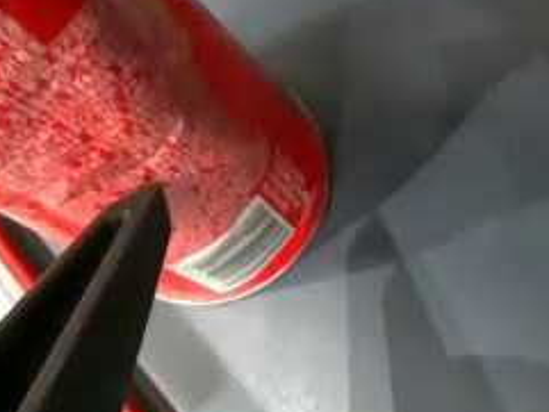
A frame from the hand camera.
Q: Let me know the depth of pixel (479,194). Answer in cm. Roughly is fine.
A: 21
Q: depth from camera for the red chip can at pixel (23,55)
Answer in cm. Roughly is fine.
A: 11
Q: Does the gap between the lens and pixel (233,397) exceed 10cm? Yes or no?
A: Yes
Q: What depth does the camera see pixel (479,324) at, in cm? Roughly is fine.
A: 20
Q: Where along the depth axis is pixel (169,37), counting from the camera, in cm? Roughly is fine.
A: 13
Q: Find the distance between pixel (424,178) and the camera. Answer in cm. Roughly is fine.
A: 21
